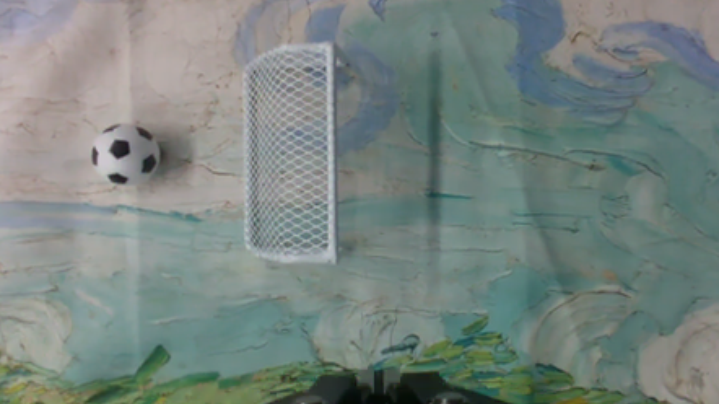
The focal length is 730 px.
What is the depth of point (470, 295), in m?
0.422
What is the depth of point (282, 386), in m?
0.426
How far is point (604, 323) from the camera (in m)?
0.419
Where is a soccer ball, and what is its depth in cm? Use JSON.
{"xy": [124, 152], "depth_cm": 39.7}
